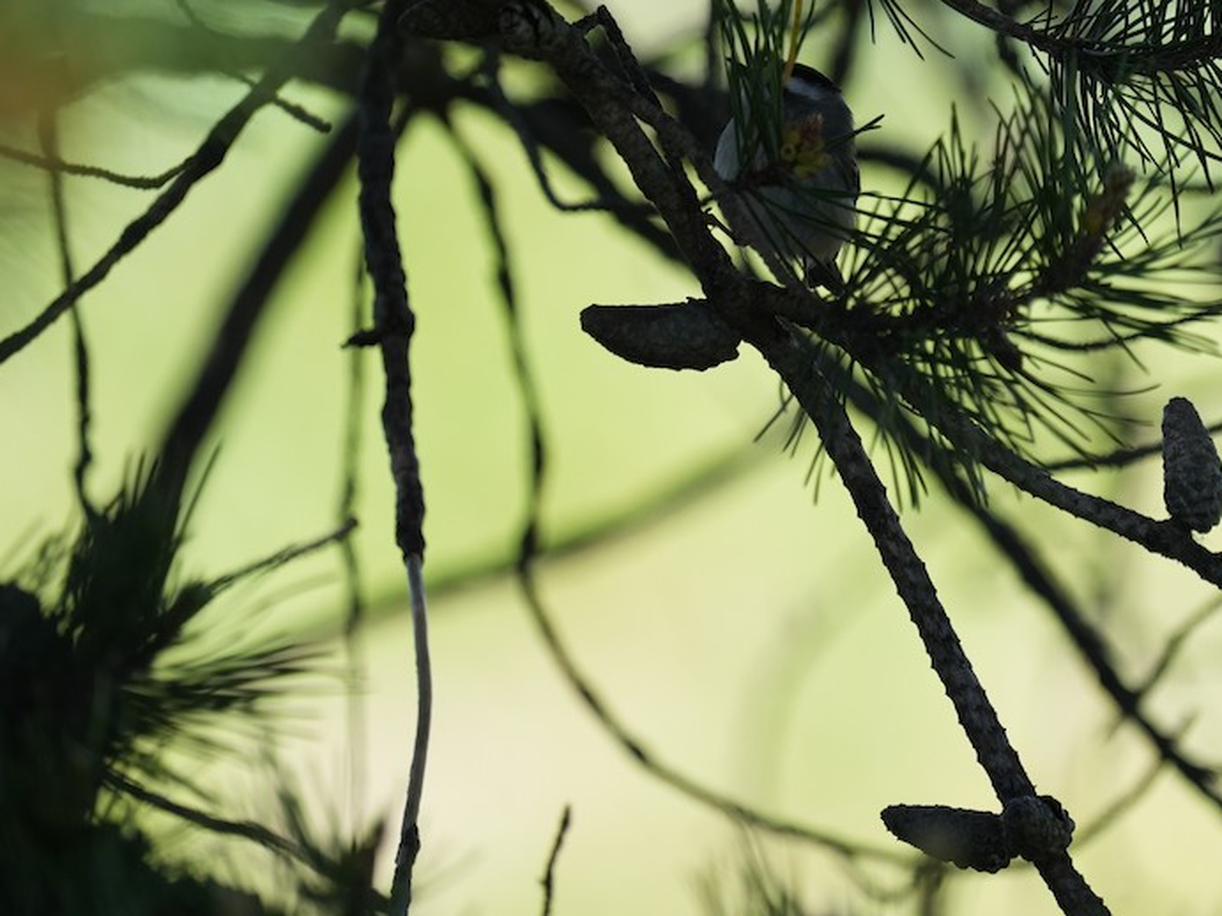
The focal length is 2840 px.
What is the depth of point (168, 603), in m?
0.829
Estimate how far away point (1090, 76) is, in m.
0.812
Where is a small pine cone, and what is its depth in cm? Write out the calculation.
Position in the image: (662, 333)
Edges: (577, 324), (736, 343)
Span in pixels = sqrt((736 - 577)^2 + (343 - 324)^2) = 160 px
Physical span: about 4.4 cm
Depth = focal length * physical span / span in pixels = 2840 * 4.4 / 160 = 78.1 cm
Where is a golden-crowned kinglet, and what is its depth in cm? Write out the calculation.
Position in the image: (794, 177)
Edges: (793, 66), (796, 276)
Span in pixels = sqrt((796 - 793)^2 + (276 - 66)^2) = 210 px
Physical span: about 5.7 cm
Depth = focal length * physical span / span in pixels = 2840 * 5.7 / 210 = 77.1 cm
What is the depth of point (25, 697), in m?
0.799
